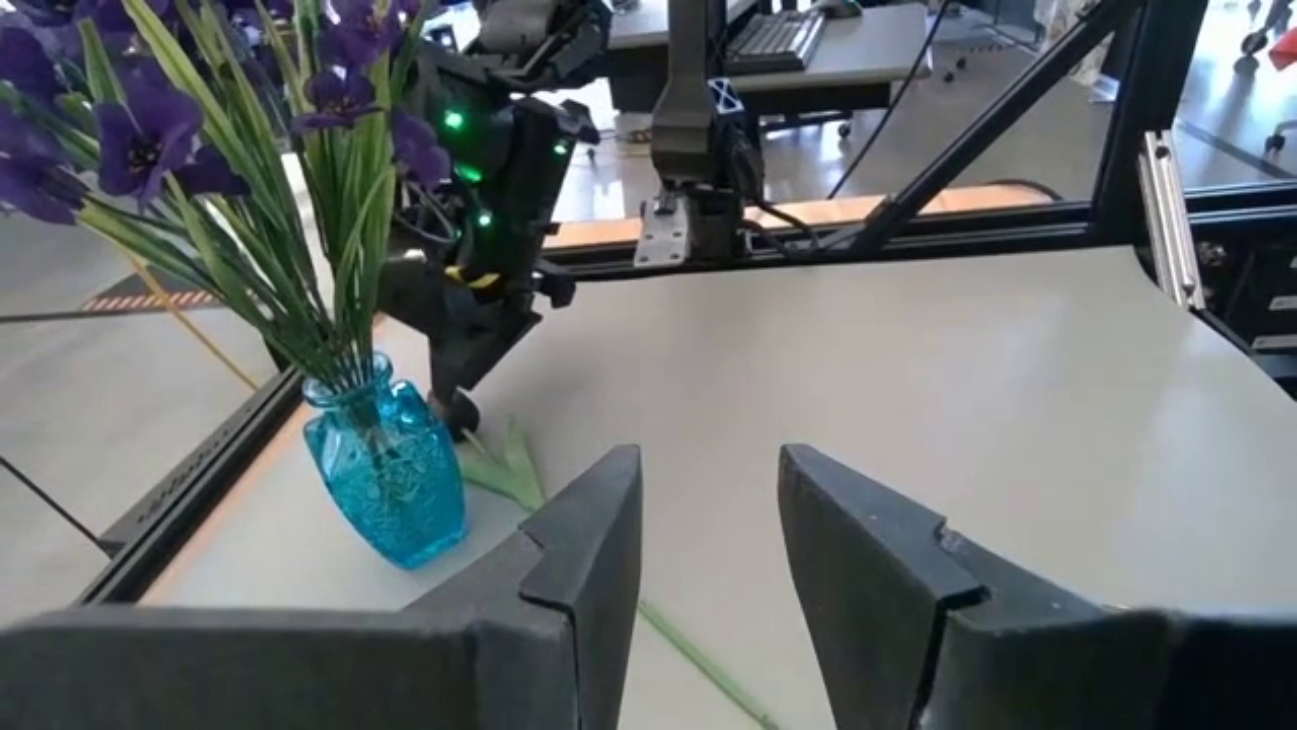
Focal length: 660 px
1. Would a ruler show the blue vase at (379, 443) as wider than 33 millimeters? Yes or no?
yes
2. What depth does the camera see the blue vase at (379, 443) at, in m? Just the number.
0.349
